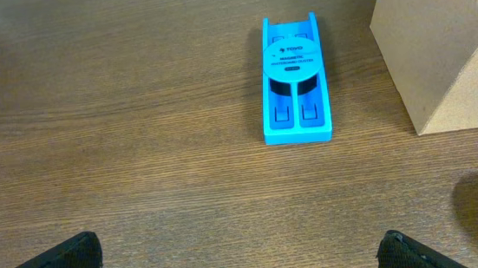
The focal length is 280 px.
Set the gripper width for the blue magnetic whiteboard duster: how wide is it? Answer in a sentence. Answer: The estimated width of the blue magnetic whiteboard duster is 0.050 meters.
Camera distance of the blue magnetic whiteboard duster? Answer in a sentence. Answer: Relative to the camera, the blue magnetic whiteboard duster sits at a depth of 0.222 meters.
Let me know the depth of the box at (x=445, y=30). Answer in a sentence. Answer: The range from the camera to the box at (x=445, y=30) is 0.165 meters.
